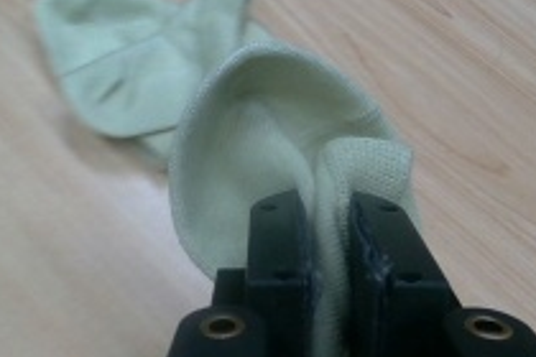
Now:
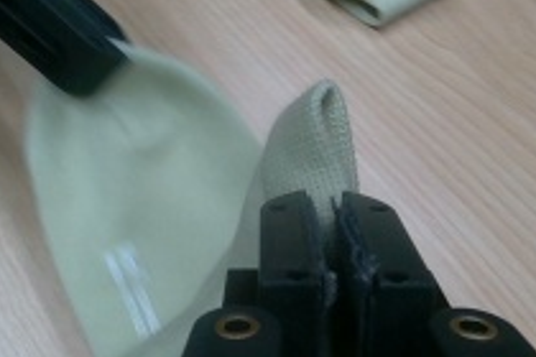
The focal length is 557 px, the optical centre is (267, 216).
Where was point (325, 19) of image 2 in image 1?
[99, 164]
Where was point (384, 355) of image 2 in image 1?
on the gripper
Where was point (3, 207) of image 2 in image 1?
out of view
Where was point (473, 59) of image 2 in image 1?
hidden
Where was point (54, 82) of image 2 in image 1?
moved
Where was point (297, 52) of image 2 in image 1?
[60, 219]
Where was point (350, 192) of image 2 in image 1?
moved
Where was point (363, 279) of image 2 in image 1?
on the gripper
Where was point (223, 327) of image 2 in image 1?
on the gripper
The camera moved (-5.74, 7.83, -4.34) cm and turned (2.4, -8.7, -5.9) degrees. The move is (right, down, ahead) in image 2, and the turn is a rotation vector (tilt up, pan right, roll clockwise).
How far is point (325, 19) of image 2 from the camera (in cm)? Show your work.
Same point in image 1: (99, 164)
Lens distortion: small
Without the rotation = (99, 164) rotated by (-2.4, 8.7, 5.9) degrees = (193, 177)
Disparity in y = 177 − 19 = 158 px
Pixels from centre = 177 − 216 = -39 px
Depth = (focal length × move down − pixels from centre × move ahead) ÷ disparity = (557 × 7.83 − (-39) × (-4.34)) ÷ 158 = (4361.31 − 169.26) ÷ 158 = 4192.05 ÷ 158 = 26.5 cm
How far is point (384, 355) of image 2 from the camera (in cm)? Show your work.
Same point in image 1: it moves with the camera, so can't triangulate
Depth by eye ≈ 7.9 cm
